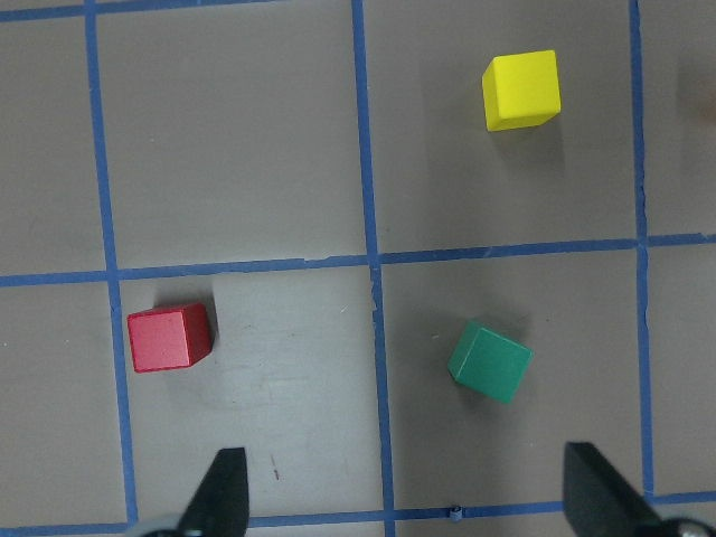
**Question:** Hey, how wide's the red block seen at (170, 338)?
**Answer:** It's about 0.068 m across.

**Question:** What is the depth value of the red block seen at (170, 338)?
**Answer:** Looks like 0.429 m.

